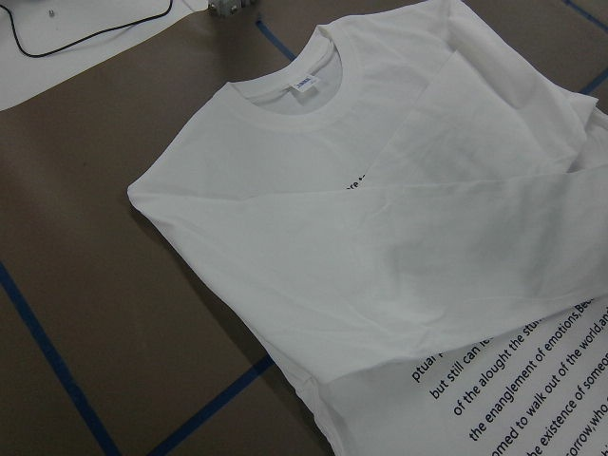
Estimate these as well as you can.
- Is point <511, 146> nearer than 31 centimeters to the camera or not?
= Nope.
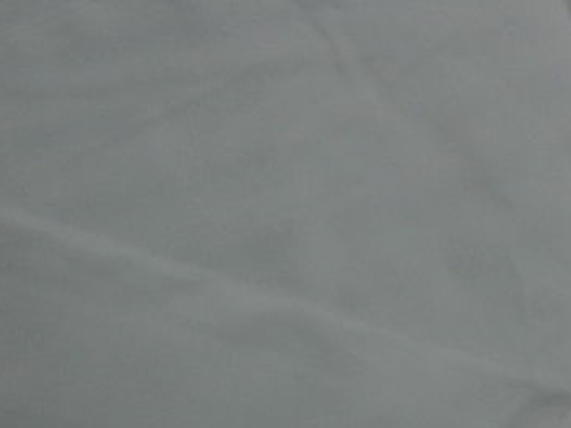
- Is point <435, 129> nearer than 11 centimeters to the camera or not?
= Nope.
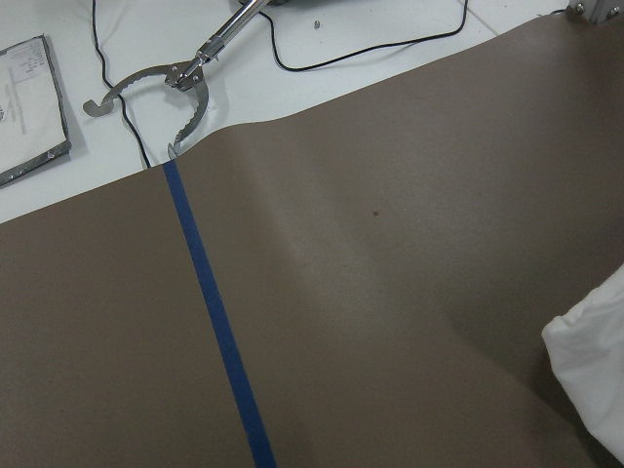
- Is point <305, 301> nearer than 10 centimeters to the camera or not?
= Nope.
